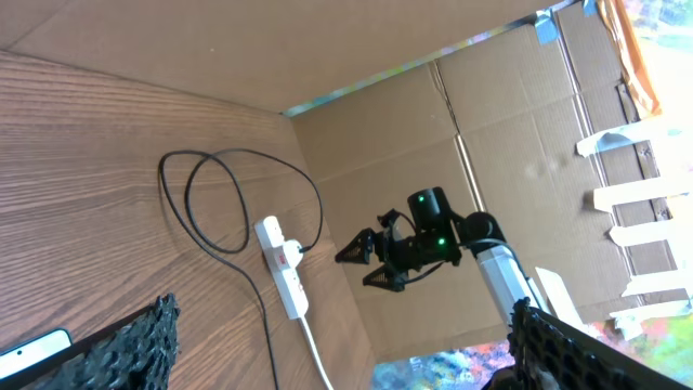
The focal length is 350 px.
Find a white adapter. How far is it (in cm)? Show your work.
Position in the image: (283, 254)
Edges: (270, 217), (305, 314)
Span in the image = √((305 − 270)² + (314 − 217)²) = 103 px
Physical span ≈ 20.5 cm
Depth = focal length × physical span ÷ span in the image = 350 × 20.5 ÷ 103 = 69.7 cm
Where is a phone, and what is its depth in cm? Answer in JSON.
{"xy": [39, 348], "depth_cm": 29.1}
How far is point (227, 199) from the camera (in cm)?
62.2
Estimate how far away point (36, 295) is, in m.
0.31
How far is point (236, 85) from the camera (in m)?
0.66
